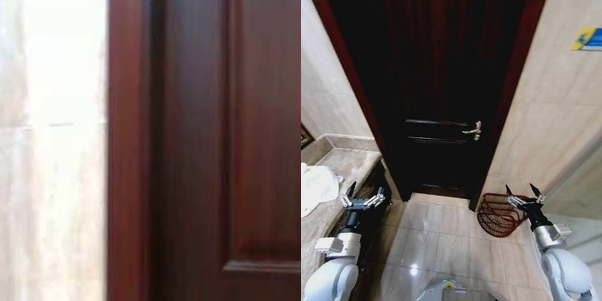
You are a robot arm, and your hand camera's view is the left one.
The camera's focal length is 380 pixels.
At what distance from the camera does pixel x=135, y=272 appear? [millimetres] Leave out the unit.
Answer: 654
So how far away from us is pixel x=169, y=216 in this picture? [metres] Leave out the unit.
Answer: 0.755
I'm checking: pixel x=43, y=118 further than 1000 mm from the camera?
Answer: No.
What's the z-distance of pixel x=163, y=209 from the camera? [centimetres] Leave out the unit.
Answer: 75.4
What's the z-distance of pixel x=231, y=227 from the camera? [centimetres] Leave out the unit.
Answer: 72.9
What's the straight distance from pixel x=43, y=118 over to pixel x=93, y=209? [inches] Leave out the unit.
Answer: 6.6
